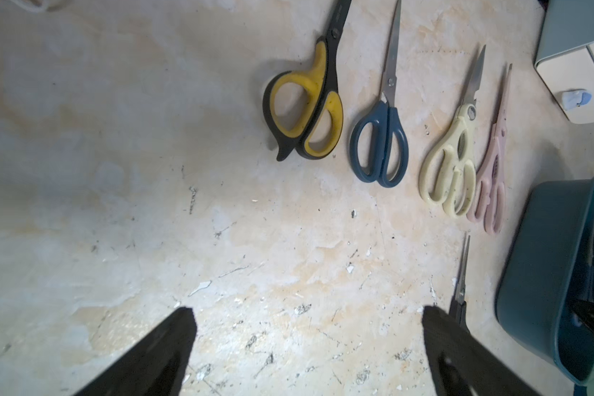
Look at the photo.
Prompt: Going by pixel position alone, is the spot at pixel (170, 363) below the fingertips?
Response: Yes.

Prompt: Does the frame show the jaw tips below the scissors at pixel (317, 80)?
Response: Yes.

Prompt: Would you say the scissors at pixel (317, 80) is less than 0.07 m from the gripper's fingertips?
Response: No.

